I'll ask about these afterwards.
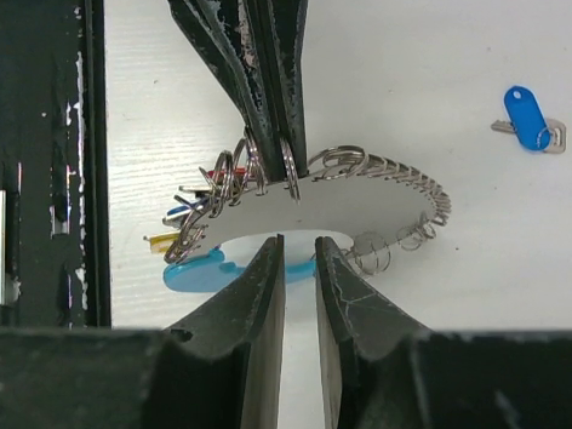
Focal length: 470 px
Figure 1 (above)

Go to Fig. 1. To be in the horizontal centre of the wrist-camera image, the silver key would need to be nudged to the left.
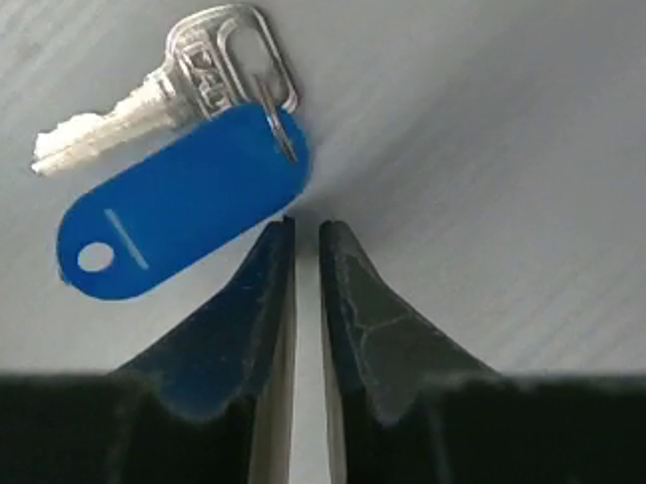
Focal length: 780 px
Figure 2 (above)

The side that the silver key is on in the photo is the left.
